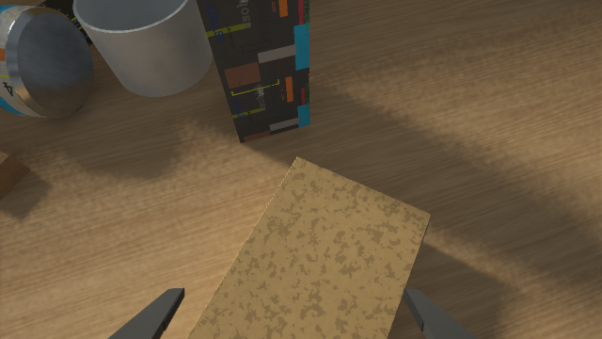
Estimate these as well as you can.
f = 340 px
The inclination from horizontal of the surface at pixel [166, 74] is 89°.
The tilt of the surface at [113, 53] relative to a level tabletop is 89°.
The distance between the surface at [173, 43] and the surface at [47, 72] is 3.8 inches.
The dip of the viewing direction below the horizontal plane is 60°.
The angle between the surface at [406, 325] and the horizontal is 0°.
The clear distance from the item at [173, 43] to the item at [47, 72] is 0.3 inches.
